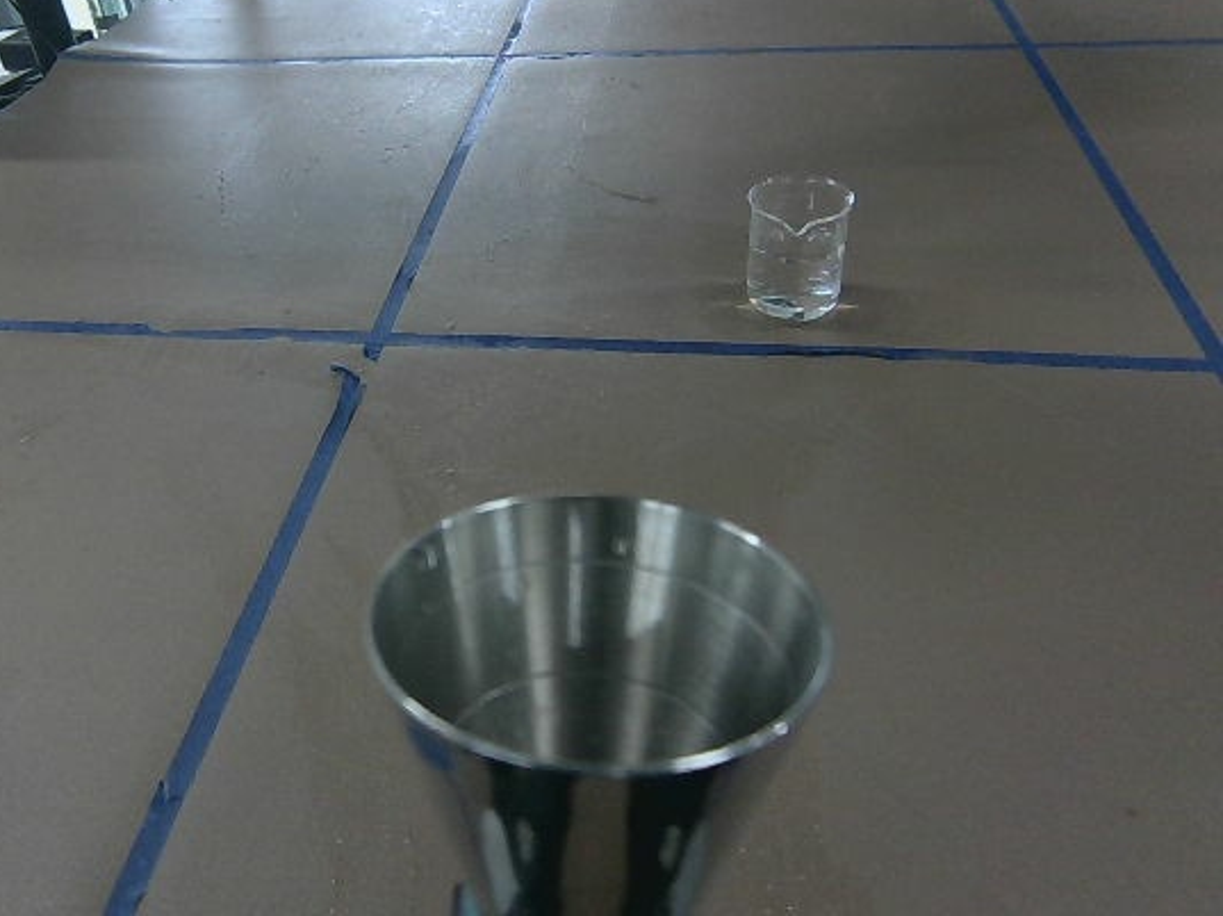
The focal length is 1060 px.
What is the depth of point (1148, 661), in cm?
35.6
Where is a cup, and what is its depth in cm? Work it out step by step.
Pixel: (805, 276)
Edges: (750, 247), (843, 247)
Size in pixels = 843 − 750 = 93 px
True size ≈ 4.4 cm
Distance from the camera = focal length × true size ÷ size in pixels = 1060 × 4.4 ÷ 93 = 50.2 cm
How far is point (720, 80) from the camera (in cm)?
78.2
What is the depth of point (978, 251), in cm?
56.9
